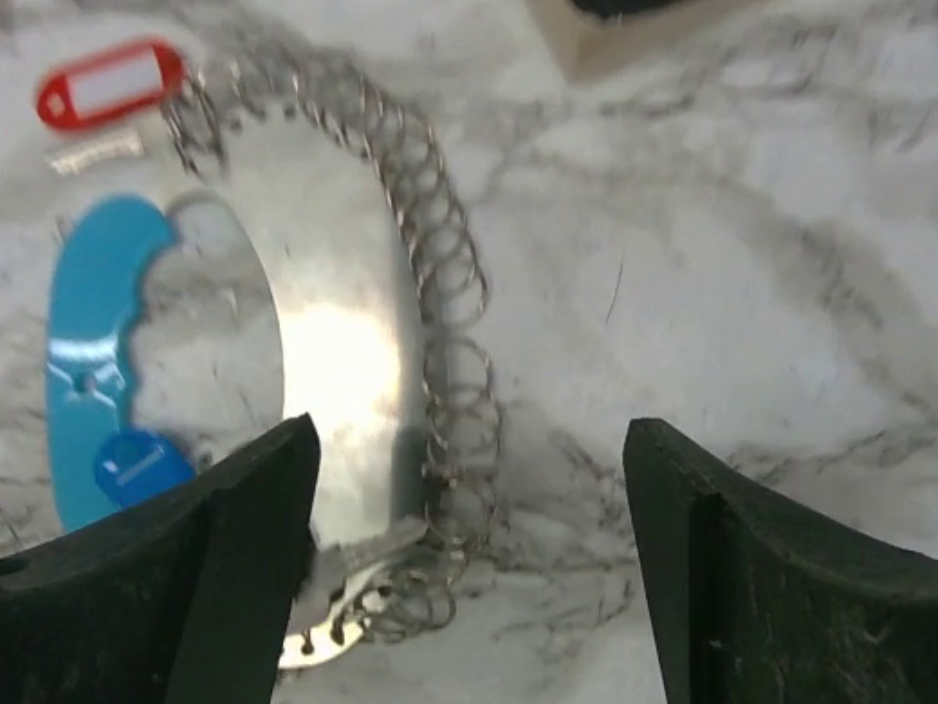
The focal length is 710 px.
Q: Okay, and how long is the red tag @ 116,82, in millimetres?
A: 49 millimetres.
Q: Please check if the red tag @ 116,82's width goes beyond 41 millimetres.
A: No.
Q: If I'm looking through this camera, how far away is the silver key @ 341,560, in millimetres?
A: 216 millimetres.
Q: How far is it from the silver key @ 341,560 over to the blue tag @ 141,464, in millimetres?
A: 65 millimetres.
